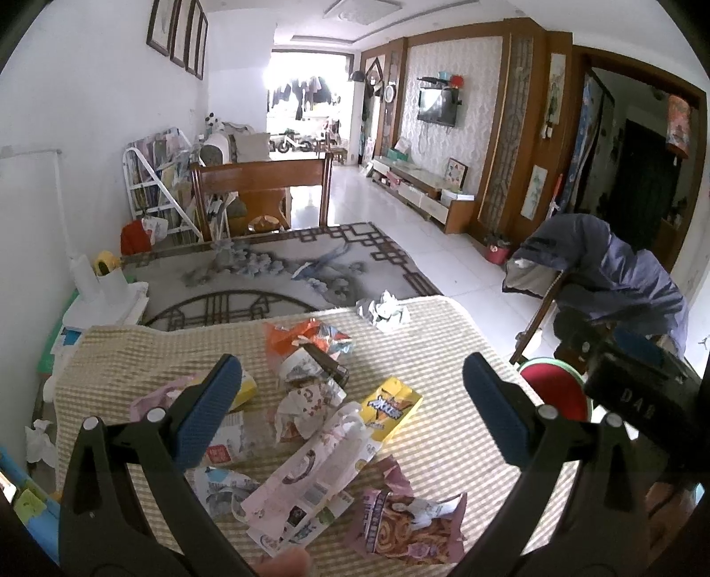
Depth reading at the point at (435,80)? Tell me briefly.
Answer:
The z-distance from the camera to the point at (435,80) is 2461 millimeters.
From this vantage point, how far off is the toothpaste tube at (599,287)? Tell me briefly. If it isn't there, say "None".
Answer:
None
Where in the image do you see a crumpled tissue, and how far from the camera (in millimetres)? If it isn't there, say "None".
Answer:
(384,309), 437 millimeters
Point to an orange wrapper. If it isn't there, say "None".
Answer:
(306,337)
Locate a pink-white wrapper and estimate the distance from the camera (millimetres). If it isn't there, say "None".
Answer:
(310,479), 200 millimeters
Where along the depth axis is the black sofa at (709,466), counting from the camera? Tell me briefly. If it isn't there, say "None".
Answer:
None
